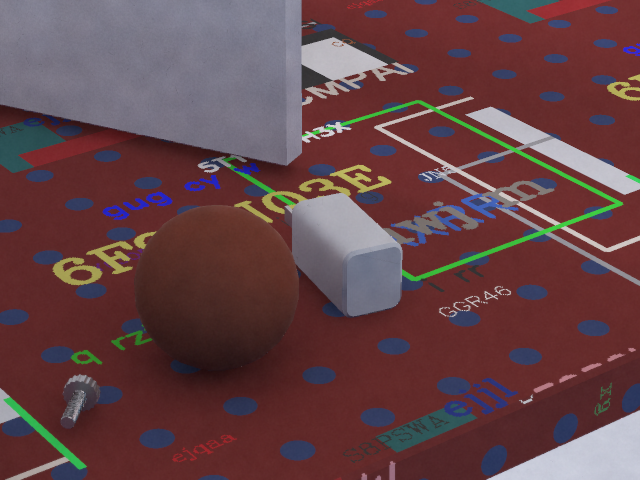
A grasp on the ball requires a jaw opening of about 5.5 cm.
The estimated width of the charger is 3.3 cm.
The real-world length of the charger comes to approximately 5.5 cm.
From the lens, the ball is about 61.9 cm away.
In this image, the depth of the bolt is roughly 62.2 cm.
